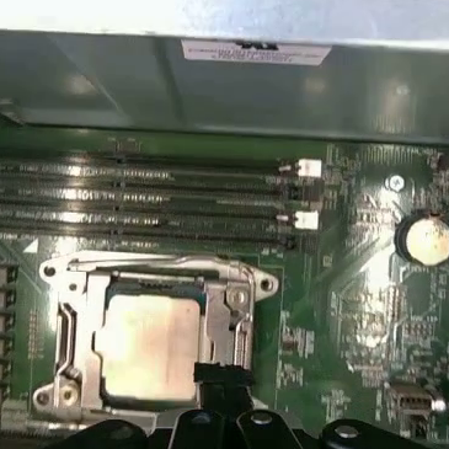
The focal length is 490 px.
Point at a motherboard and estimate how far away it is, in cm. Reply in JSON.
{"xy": [12, 284], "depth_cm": 21.5}
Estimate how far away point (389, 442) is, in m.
0.104
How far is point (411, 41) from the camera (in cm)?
6.2
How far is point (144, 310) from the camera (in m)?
0.206
